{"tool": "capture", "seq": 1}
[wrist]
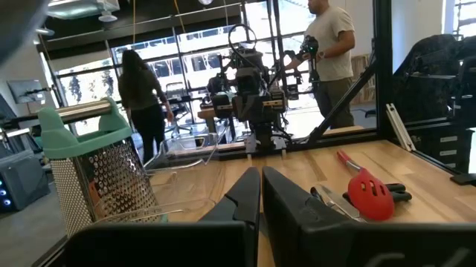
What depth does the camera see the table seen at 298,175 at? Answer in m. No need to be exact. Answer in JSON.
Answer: {"answer_m": 0.6}
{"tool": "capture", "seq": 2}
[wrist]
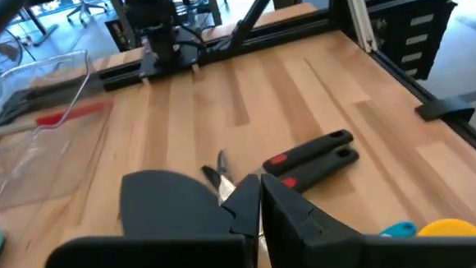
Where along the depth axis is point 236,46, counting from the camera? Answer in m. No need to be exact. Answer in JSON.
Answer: {"answer_m": 0.6}
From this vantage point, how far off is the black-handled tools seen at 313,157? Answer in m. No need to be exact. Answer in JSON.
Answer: {"answer_m": 0.3}
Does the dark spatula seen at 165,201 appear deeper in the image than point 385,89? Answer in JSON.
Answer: {"answer": false}
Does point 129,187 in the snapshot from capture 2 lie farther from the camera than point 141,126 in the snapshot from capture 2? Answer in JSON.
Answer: {"answer": false}
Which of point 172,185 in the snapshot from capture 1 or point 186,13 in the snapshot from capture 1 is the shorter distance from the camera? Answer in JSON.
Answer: {"answer": "point 172,185 in the snapshot from capture 1"}
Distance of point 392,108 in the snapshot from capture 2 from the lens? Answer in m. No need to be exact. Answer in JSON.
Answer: {"answer_m": 0.4}
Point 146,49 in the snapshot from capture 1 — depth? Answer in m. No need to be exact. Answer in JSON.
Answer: {"answer_m": 4.2}
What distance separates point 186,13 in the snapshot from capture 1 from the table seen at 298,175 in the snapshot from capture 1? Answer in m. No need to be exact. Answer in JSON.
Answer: {"answer_m": 4.3}
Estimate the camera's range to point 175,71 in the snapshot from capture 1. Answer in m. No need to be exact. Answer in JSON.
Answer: {"answer_m": 4.3}
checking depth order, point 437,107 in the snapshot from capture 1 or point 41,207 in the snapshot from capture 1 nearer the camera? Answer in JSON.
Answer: {"answer": "point 437,107 in the snapshot from capture 1"}
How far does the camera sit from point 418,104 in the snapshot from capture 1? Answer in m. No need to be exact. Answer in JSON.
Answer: {"answer_m": 1.8}
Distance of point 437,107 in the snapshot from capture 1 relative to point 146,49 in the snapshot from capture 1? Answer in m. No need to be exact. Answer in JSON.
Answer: {"answer_m": 4.2}
